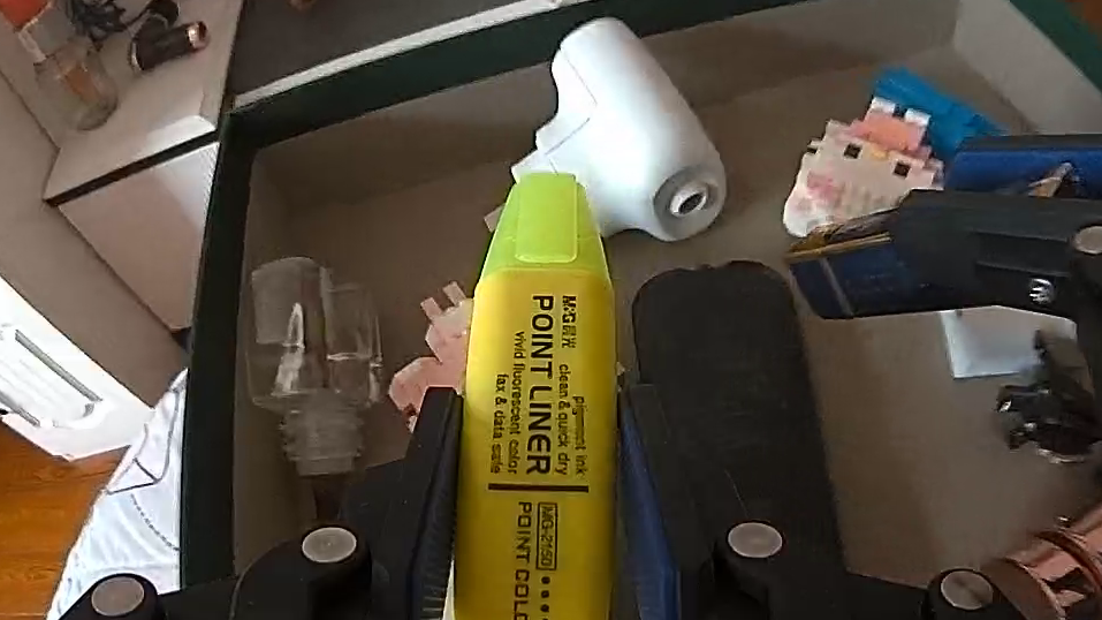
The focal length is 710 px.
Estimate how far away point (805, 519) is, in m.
0.14
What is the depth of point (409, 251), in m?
0.23
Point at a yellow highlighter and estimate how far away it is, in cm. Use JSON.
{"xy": [544, 437], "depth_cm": 10.6}
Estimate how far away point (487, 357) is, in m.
0.12
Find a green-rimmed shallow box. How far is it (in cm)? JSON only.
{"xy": [225, 211], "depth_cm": 19.0}
